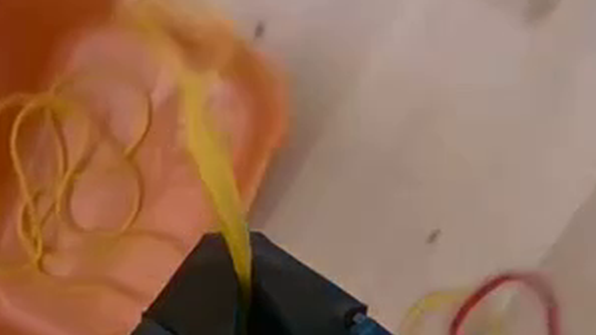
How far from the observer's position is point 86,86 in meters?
0.243

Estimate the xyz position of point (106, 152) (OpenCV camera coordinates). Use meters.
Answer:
(-0.076, -0.006, 0.247)

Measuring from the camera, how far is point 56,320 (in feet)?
0.838

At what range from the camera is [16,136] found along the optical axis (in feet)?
0.777

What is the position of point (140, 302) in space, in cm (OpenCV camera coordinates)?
(-6.4, 5.5, 25.6)

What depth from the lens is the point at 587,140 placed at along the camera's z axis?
253mm

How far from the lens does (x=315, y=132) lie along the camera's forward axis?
9.87 inches

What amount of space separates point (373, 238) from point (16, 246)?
0.142 meters

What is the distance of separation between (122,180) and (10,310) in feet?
0.242

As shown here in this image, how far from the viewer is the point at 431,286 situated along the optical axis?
10.19 inches

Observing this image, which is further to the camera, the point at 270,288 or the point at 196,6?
the point at 196,6

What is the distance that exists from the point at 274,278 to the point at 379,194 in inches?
6.69

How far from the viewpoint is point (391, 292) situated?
259mm

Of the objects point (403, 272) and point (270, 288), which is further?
point (403, 272)

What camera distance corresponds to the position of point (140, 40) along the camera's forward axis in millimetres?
241

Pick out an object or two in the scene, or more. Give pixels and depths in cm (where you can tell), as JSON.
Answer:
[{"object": "orange basket", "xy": [70, 196], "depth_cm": 24.9}, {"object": "yellow rubber band", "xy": [206, 156]}]

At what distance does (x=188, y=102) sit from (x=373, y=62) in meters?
0.070
